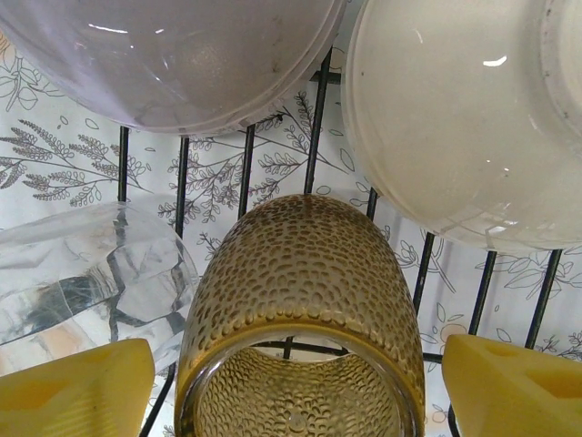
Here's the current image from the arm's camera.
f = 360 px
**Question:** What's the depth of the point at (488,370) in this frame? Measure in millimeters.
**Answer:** 74 mm

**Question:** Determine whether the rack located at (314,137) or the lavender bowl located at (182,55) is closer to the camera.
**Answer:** the lavender bowl

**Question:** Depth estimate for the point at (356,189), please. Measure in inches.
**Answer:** 6.4 in

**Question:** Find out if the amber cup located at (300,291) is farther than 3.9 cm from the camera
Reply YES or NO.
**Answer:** YES

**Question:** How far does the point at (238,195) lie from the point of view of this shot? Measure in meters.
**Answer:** 0.166 m

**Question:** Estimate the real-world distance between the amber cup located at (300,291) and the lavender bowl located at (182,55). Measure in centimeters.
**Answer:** 6.2 cm

